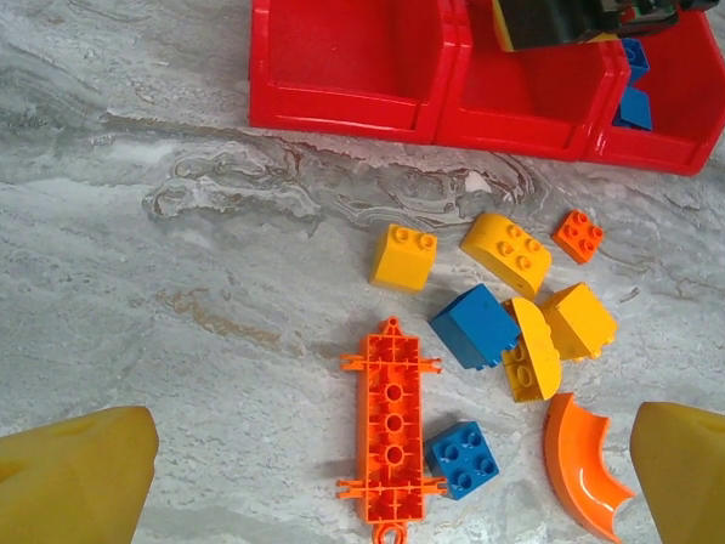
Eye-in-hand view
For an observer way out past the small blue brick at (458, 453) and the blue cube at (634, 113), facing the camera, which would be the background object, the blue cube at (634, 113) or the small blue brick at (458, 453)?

The small blue brick

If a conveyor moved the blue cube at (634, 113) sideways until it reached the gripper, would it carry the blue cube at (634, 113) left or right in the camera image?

Left

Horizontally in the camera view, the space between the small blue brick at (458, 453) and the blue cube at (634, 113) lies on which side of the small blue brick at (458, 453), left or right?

Right

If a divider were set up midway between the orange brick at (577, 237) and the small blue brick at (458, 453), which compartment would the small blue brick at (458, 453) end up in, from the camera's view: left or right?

Left

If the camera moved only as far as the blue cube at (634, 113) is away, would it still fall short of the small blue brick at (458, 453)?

No

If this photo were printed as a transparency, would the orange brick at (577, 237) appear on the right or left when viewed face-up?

Right

